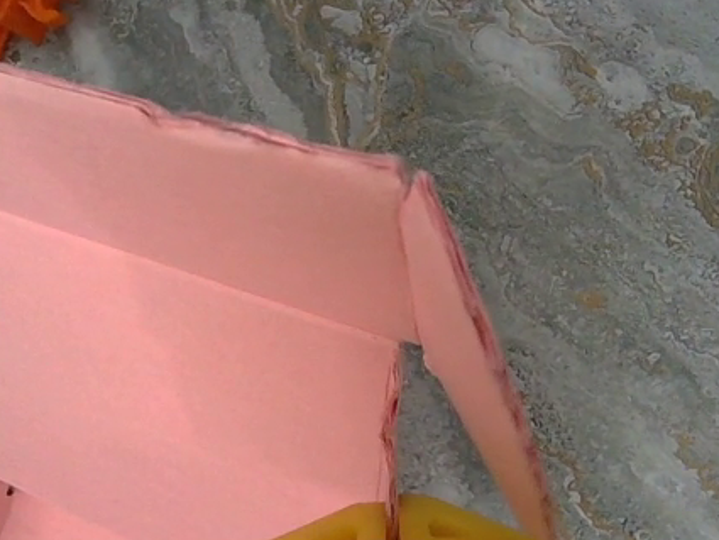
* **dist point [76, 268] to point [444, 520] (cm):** 7.1
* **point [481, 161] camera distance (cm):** 20.5
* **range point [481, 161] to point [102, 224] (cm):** 13.4
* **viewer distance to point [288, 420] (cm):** 11.2
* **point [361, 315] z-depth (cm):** 9.1
